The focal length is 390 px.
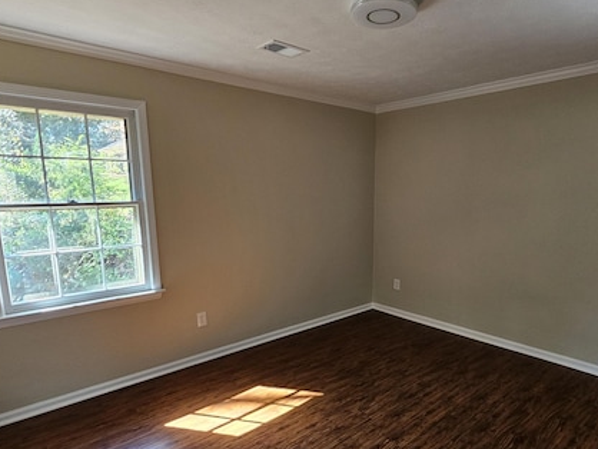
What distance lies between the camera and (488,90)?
11.1ft

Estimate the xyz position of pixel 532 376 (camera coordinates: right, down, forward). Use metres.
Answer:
(1.84, 1.20, 2.83)

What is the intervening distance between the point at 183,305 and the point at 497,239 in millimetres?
2798

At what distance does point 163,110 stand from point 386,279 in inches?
115

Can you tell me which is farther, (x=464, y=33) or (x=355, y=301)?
(x=355, y=301)

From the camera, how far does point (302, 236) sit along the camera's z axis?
389cm

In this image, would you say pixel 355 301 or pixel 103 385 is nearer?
pixel 103 385

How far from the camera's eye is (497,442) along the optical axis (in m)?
2.10

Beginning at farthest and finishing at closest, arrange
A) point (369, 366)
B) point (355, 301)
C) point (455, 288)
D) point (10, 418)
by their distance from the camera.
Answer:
point (355, 301)
point (455, 288)
point (369, 366)
point (10, 418)

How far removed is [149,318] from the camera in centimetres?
296

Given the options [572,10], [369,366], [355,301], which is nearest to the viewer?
[572,10]

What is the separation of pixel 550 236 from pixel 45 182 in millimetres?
3698

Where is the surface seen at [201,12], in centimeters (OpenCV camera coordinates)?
(-48, -106, 208)

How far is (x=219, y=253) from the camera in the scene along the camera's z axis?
10.9ft

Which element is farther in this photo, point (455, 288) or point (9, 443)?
point (455, 288)

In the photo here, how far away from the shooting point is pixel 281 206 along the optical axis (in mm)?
3690

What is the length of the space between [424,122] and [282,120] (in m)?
1.45

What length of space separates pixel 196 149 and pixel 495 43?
219cm

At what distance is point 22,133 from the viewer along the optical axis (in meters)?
2.47

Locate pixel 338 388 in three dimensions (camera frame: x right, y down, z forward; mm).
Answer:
(302, 1225, 2766)

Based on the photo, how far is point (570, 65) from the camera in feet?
9.25

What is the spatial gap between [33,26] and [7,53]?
227 millimetres

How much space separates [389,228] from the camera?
14.3 ft
